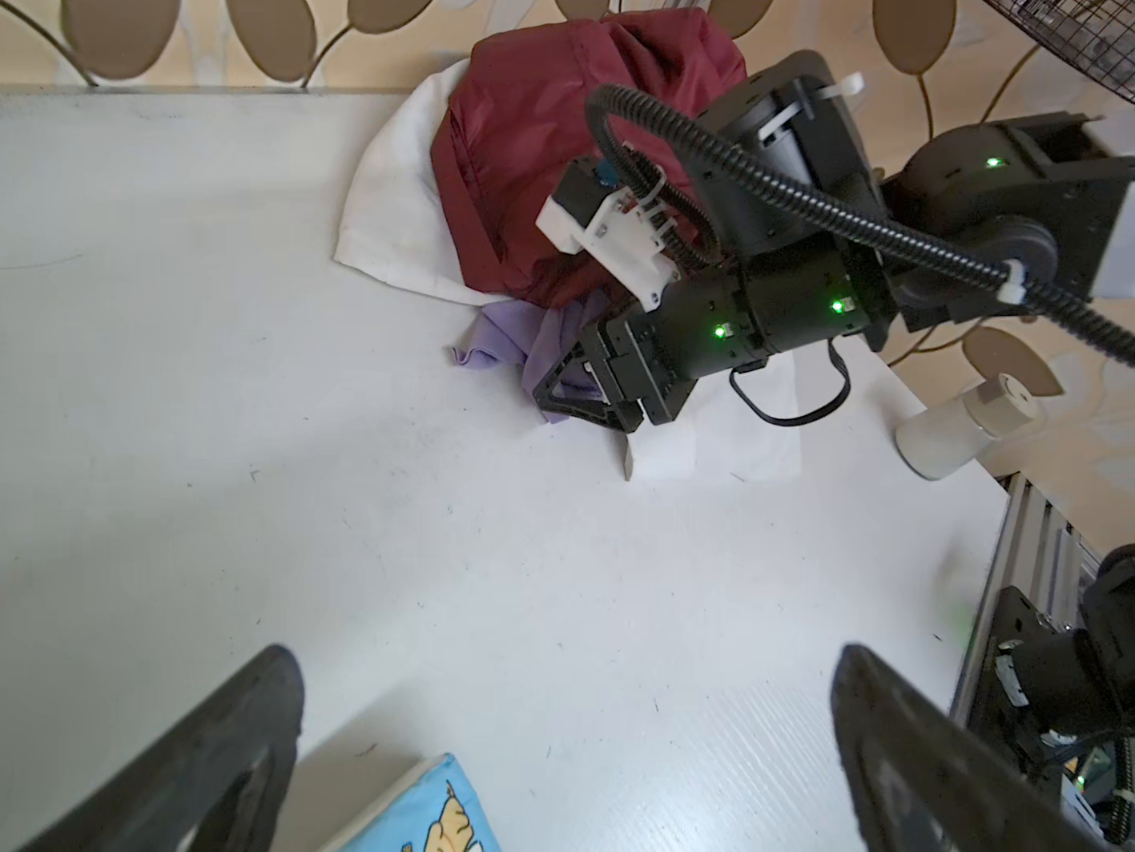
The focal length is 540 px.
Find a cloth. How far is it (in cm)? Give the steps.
Location: (509, 139)
Edge pixels: (465, 283), (643, 12)
Span in the image = sqrt((643 - 465)^2 + (283 - 12)^2) = 324 px
Real span ≈ 25.7 cm
Distance from the camera = focal length * real span / span in the image = 540 * 25.7 / 324 = 42.8 cm
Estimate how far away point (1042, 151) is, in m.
0.237
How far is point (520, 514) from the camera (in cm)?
34.1
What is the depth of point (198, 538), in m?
0.261
